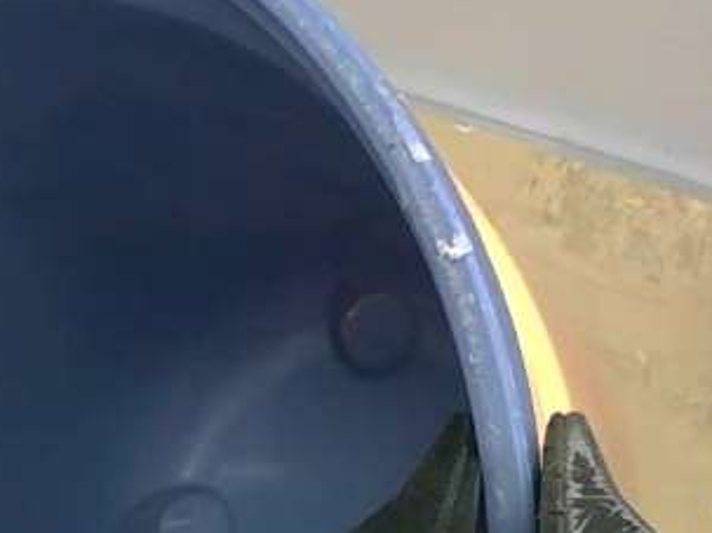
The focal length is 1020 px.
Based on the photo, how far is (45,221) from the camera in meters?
0.215

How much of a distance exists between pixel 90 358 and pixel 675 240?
1.799 feet

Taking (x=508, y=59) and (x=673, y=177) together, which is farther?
(x=673, y=177)

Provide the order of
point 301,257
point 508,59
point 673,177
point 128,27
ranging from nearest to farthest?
point 128,27 → point 301,257 → point 508,59 → point 673,177

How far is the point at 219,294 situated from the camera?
0.232 m

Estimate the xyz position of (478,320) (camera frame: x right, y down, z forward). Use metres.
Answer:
(0.015, 0.007, 0.123)

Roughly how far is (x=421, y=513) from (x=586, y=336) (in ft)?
1.726

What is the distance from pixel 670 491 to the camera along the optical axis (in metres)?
0.587

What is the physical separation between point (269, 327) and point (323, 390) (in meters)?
0.019

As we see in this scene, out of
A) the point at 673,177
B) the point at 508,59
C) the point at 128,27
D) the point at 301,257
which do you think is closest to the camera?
the point at 128,27

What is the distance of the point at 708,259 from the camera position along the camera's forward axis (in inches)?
27.70

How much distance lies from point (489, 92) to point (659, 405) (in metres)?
0.229

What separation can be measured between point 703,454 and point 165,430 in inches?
18.28

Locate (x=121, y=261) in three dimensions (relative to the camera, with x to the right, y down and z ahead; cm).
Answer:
(-4.6, -0.1, 22.2)

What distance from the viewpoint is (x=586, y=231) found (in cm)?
65.8

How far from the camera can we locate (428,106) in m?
0.648

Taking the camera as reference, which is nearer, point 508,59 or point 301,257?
point 301,257

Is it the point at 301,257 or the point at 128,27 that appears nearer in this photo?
the point at 128,27

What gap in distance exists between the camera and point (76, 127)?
20.2 cm

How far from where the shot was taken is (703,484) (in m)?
0.601

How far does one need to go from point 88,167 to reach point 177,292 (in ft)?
0.113

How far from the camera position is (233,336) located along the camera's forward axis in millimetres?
237

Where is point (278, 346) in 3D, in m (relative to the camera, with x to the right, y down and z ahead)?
(-0.016, 0.018, 0.238)
